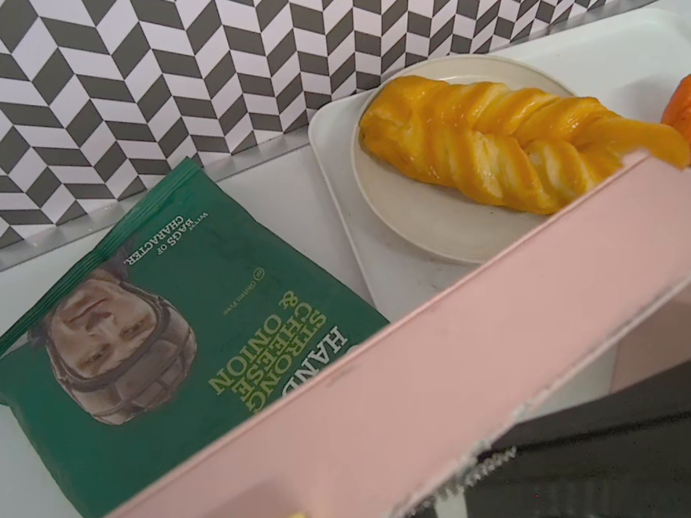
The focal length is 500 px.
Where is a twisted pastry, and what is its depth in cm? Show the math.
Pixel: (515, 147)
Endpoints: (514, 208), (532, 89)
Size in pixels = √((532 - 514)² + (208 - 89)²) = 120 px
Physical size ≈ 8.7 cm
Distance = focal length × physical size / size in pixels = 500 × 8.7 / 120 = 36.2 cm
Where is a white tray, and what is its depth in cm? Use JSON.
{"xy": [620, 59], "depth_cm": 47.5}
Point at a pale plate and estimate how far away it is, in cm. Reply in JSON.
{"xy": [455, 228], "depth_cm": 38.2}
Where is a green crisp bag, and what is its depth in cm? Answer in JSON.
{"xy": [190, 321], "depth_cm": 33.7}
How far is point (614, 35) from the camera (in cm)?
49.0
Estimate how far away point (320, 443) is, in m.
0.090
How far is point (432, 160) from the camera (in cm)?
38.3
